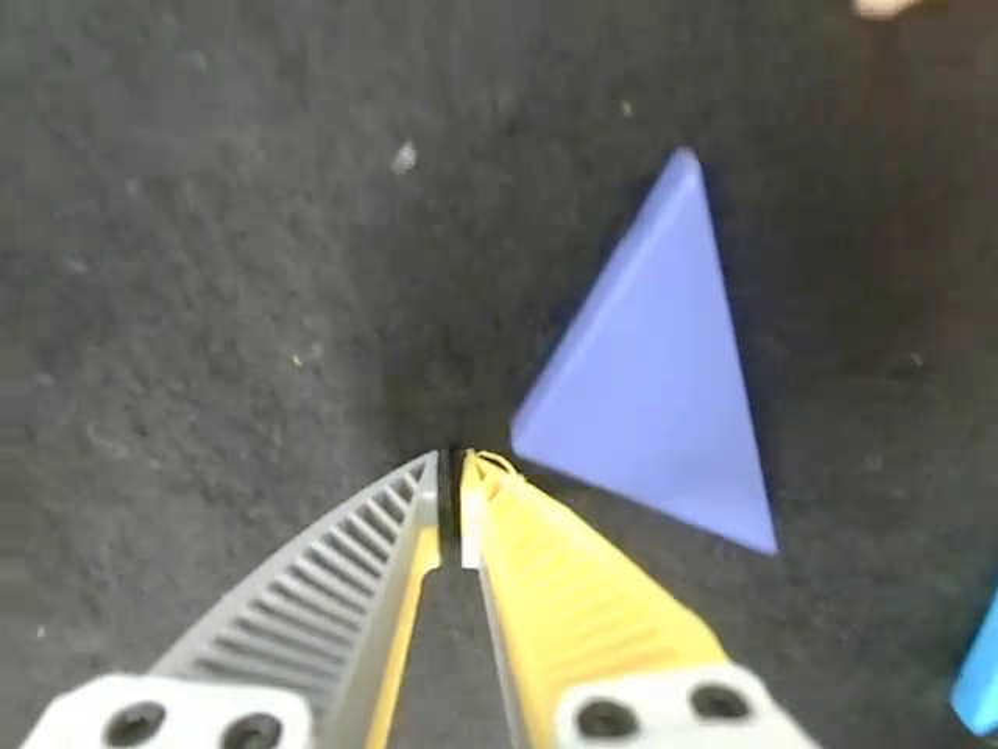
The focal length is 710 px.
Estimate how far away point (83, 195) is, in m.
0.093
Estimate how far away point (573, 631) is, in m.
0.085
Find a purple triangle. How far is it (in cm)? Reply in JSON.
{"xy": [663, 376], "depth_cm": 10.9}
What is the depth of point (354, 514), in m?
0.104
